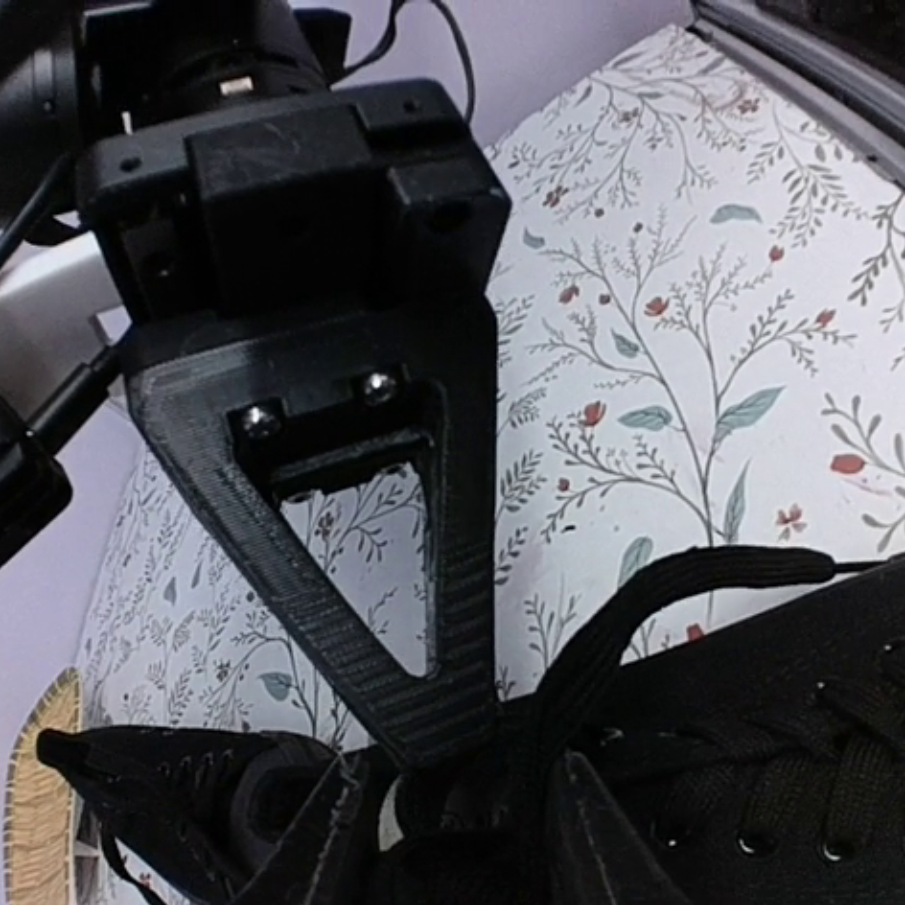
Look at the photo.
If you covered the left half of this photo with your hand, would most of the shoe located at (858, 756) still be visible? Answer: yes
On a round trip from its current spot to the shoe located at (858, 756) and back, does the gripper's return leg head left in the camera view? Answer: yes
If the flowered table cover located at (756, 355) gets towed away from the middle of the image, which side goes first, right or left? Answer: right
